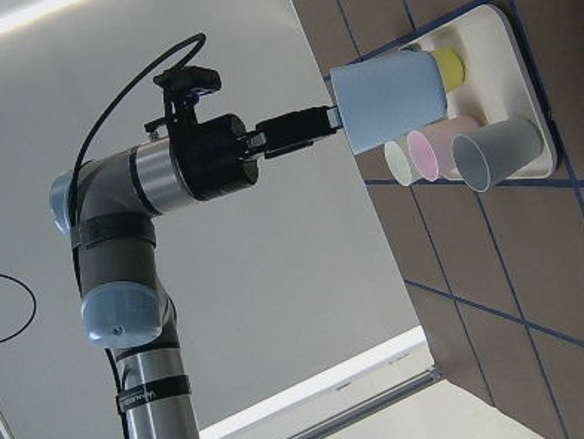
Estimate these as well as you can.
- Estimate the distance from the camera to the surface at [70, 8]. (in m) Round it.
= 2.5
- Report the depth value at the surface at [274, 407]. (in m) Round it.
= 2.7
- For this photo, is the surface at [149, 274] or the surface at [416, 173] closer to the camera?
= surface at [149, 274]
